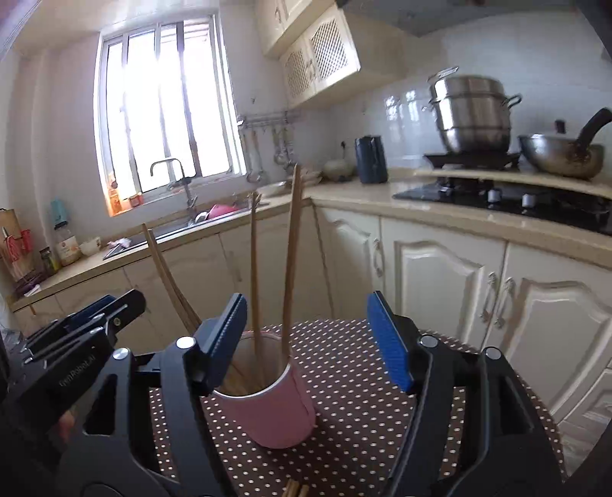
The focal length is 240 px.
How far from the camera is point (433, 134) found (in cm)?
100.4

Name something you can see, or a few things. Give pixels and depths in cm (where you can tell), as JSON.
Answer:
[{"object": "chopsticks", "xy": [291, 259]}, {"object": "cup", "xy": [274, 409], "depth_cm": 14.9}]

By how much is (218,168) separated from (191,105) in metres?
0.51

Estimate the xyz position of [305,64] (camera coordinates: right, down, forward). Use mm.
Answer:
(-16, -1033, 1162)

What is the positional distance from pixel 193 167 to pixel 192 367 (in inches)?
62.19

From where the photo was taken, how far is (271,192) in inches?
51.06

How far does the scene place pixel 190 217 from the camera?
122.7 centimetres

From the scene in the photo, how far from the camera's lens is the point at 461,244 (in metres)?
0.49

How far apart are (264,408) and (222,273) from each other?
2.770 feet

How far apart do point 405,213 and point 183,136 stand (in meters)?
1.43

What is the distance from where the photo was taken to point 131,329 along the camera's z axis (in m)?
0.75

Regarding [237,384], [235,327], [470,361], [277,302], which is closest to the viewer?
[470,361]

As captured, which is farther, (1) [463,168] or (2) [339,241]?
(2) [339,241]

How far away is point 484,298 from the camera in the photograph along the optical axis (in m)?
0.45

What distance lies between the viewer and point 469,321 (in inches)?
19.75

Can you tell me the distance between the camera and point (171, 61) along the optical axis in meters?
1.11

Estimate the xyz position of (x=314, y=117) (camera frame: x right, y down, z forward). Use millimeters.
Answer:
(46, -865, 1590)

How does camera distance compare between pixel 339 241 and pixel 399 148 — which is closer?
pixel 339 241
